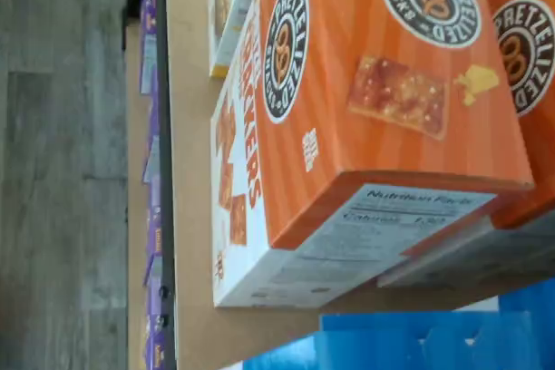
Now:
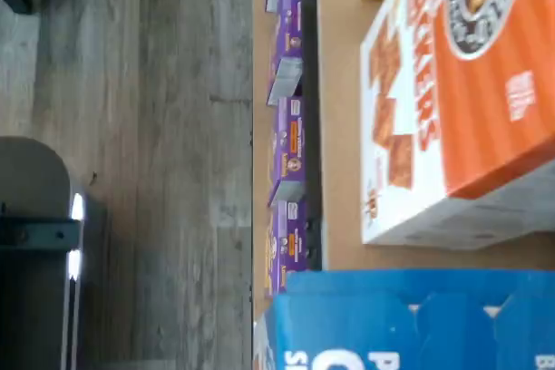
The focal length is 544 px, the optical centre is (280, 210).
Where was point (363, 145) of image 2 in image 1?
[213, 210]
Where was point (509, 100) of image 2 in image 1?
[304, 154]
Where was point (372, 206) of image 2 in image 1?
[219, 267]
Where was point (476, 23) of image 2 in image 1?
[282, 91]
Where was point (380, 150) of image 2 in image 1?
[224, 212]
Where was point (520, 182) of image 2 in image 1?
[325, 230]
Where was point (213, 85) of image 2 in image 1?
[86, 164]
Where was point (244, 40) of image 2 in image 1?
[119, 120]
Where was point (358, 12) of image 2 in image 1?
[208, 89]
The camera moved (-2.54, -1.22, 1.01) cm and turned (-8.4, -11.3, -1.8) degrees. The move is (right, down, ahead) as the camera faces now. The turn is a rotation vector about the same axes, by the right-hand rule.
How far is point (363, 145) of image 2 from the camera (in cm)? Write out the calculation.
In image 1: (213, 210)
Lens distortion: small
Without the rotation = (213, 210) rotated by (8.4, 11.3, 1.8) degrees = (322, 129)
Parallax in x = 322 - 363 = -41 px
Pixels from centre = 322 - 280 = 42 px
Depth = (focal length * move right - pixels from centre * move ahead) / parallax = (544 * (-2.54) - 42 * 1.01) / (-41) = (-1381.76 - 42.42) / (-41) = -1424.18 / (-41) = 34.7 cm
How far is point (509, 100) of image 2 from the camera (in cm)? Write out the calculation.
In image 1: (304, 154)
Lens distortion: small
Without the rotation = (304, 154) rotated by (8.4, 11.3, 1.8) degrees = (419, 71)
Parallax in x = 419 - 509 = -90 px
Pixels from centre = 419 - 280 = 139 px
Depth = (focal length * move right - pixels from centre * move ahead) / parallax = (544 * (-2.54) - 139 * 1.01) / (-90) = (-1381.76 - 140.39) / (-90) = -1522.15 / (-90) = 16.9 cm
